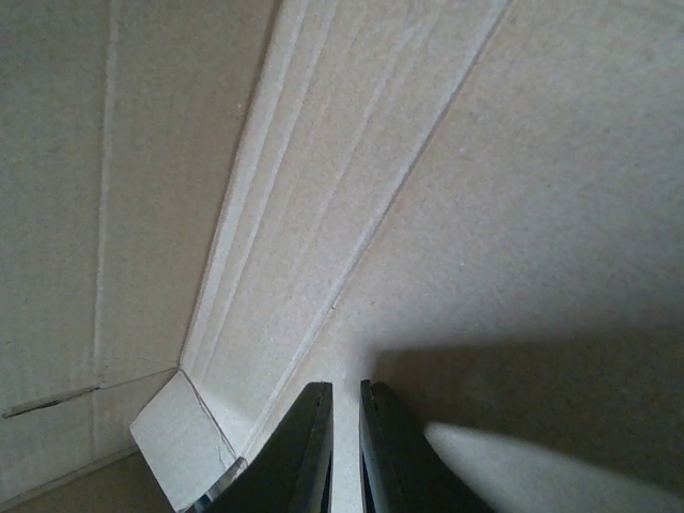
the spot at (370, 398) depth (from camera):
0.086 m
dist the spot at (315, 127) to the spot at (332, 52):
0.017 m
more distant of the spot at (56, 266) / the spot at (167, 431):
The spot at (167, 431)
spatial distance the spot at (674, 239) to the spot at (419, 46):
0.053 m
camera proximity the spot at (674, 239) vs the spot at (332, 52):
The spot at (674, 239)
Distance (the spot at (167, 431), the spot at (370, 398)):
0.118 m
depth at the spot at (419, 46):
0.078 m
